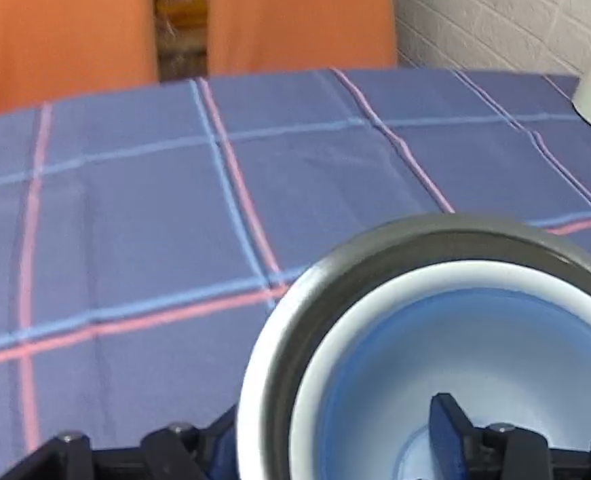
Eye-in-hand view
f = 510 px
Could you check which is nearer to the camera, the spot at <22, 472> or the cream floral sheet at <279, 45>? No cream floral sheet in view.
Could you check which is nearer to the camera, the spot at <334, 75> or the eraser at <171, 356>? No eraser in this image.
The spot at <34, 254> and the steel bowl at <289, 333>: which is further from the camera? The spot at <34, 254>.
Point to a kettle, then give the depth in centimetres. Not in this picture.
